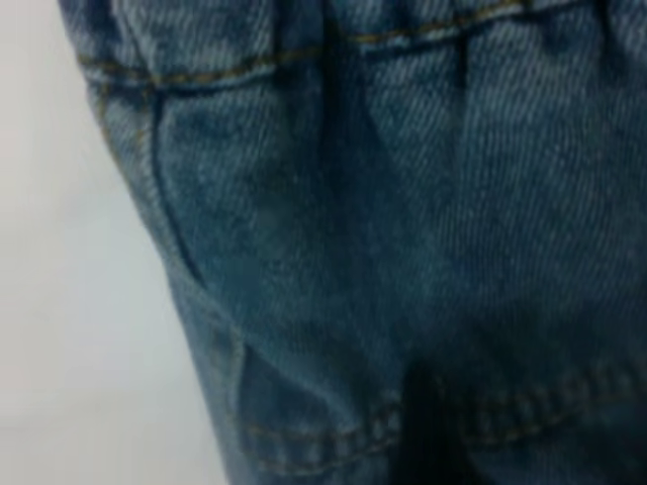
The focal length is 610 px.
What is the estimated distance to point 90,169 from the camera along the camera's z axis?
0.163m

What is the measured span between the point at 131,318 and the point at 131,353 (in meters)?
0.011

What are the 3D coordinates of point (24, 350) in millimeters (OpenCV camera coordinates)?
(-89, 31, 189)

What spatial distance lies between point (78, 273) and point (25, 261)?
0.055 ft

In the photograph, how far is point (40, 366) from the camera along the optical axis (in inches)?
7.44

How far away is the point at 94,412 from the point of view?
0.190 metres

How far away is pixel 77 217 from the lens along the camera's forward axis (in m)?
0.169

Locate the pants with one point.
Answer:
(404, 233)

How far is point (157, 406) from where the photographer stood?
183 mm

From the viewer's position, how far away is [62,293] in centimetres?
17.8

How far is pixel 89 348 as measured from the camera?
182mm

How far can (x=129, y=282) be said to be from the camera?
17.1 centimetres

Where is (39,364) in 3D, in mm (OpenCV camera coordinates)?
(-85, 35, 189)
